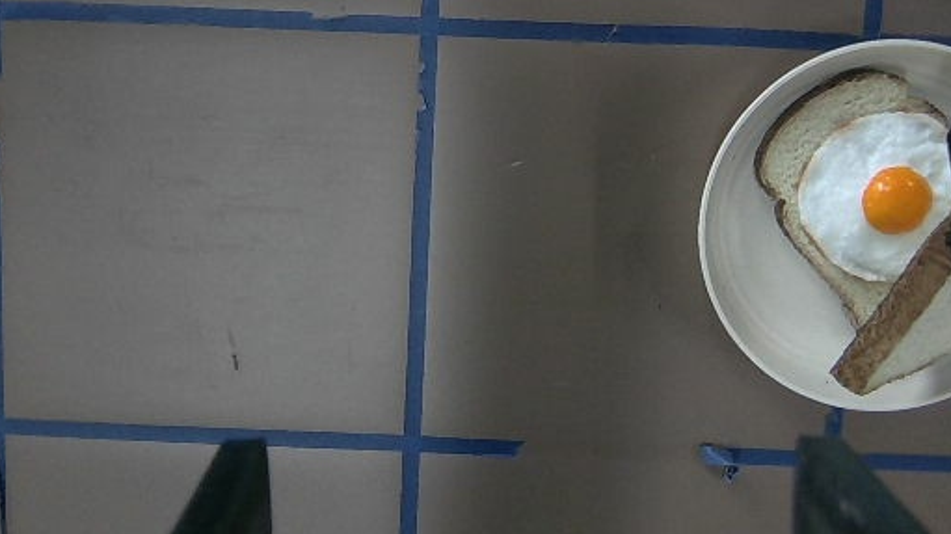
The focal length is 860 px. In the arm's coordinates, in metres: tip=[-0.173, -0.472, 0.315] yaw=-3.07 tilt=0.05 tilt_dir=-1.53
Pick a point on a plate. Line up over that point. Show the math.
Plate: at (780, 313)
Where the gripper would land: (483, 216)
Gap right in the picture ~ 0.163 m
Gap up in the picture ~ -0.058 m
Picture right, in the arm's axes = (cos(yaw), sin(yaw)) = (cos(-3.07), sin(-3.07)) = (-0.997, -0.072)
Picture up, in the arm's axes = (-sin(yaw), cos(yaw)) = (0.072, -0.997)
Move = gap right * picture right + gap up * picture up = 0.163 * (-0.997, -0.072) + (-0.058) * (0.072, -0.997) = (-0.167, 0.046) m
Goal = tip + move = (-0.173, -0.472) + (-0.167, 0.046) = (-0.340, -0.426) m
Distance to move = sqrt((-0.167)**2 + 0.046**2) = 0.173 m
Lined up before moving (within 0.02 m)? 0.173 >= 0.02, so no
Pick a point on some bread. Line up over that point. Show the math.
Bread: at (858, 92)
Where the gripper would land: (483, 216)
Gap right in the picture ~ 0.199 m
Gap up in the picture ~ 0.064 m
Picture right, in the arm's axes = (cos(yaw), sin(yaw)) = (cos(-3.07), sin(-3.07)) = (-0.997, -0.072)
Picture up, in the arm's axes = (-sin(yaw), cos(yaw)) = (0.072, -0.997)
Move = gap right * picture right + gap up * picture up = 0.199 * (-0.997, -0.072) + 0.064 * (0.072, -0.997) = (-0.194, -0.078) m
Goal = tip + move = (-0.173, -0.472) + (-0.194, -0.078) = (-0.367, -0.550) m
Distance to move = sqrt((-0.194)**2 + (-0.078)**2) = 0.209 m
Lined up before moving (within 0.02 m)? 0.209 >= 0.02, so no
